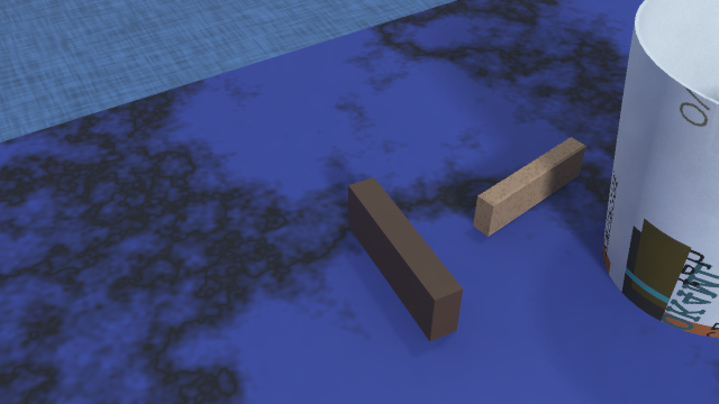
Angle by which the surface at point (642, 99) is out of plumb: 6 degrees
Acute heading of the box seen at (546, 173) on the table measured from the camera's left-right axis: 41 degrees
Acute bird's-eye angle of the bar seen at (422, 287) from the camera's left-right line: 63 degrees
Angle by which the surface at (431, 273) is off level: 0 degrees
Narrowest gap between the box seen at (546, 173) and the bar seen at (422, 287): 36 mm
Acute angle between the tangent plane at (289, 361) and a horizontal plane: 0 degrees
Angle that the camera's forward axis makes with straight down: 48 degrees
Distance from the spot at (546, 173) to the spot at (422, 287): 91 mm
